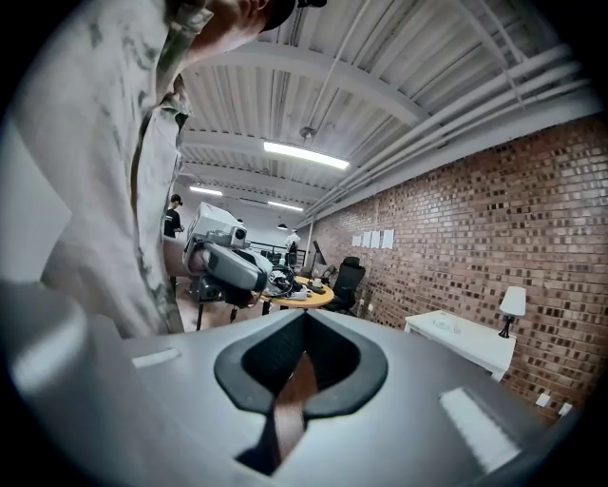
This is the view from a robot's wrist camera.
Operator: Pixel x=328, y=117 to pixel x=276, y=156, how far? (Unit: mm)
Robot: 1249 millimetres.
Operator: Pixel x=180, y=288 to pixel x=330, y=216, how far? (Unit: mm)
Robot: 4292 millimetres.
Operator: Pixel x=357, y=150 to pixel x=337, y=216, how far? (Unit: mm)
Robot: 2033 millimetres.
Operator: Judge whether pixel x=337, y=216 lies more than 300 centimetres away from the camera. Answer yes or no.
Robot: Yes.
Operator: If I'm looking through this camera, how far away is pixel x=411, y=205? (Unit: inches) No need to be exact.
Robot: 64 inches.
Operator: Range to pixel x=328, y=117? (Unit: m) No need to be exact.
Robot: 1.61 metres.
